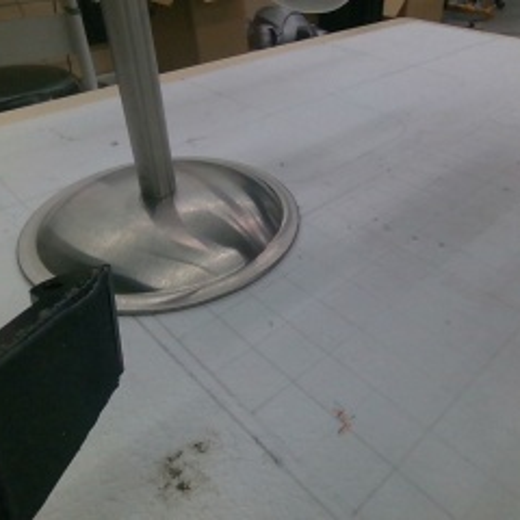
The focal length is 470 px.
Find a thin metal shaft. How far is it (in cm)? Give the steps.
Pixel: (139, 85)
Edges: (121, 101), (160, 94)
Apparent span = √((160 - 121)² + (101 - 94)²) = 40 px
True span ≈ 1.9 cm
Depth = focal length × true span / apparent span = 470 × 1.9 / 40 = 22.3 cm
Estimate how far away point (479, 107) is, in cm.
43.3
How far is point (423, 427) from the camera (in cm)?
16.3
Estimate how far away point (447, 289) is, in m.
0.223
